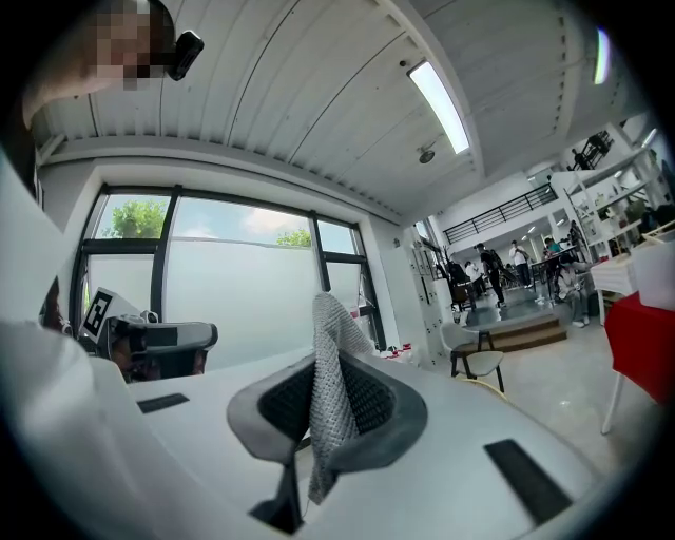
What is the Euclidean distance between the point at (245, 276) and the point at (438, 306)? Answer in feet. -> 9.4 feet
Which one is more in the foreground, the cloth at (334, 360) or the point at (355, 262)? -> the cloth at (334, 360)
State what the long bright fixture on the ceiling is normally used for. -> It is used to light the room.
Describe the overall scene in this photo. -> A wide fisheye view shows a bright indoor workspace with a white ribbed ceiling, strip lights and large dark-framed windows. A grey textured cloth is held up in the foreground by a dark gripper above a white surface. In the background on the right, several people stand near steps, shelves and an upper level with a railing.
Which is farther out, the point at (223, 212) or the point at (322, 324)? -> the point at (223, 212)
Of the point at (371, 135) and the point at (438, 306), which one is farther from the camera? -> the point at (438, 306)
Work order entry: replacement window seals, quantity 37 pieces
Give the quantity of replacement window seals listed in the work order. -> 37 pieces
